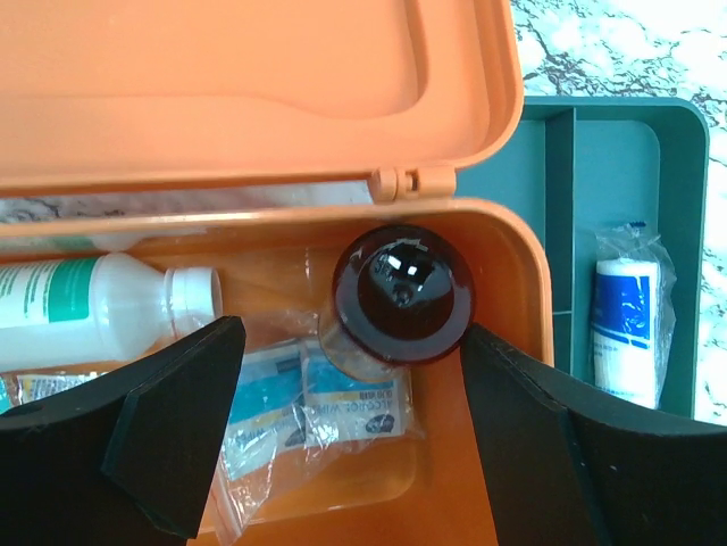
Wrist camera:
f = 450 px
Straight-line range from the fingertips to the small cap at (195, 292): 3.0 in.
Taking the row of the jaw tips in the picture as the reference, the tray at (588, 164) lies above it.
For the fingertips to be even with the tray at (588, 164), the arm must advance 5.0 in.
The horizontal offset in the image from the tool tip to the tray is 5.2 in to the right.
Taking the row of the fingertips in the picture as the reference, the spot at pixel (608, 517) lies below it.
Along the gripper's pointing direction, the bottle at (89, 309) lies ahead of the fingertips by 0.7 in.
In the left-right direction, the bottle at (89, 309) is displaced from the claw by 4.0 in to the left.
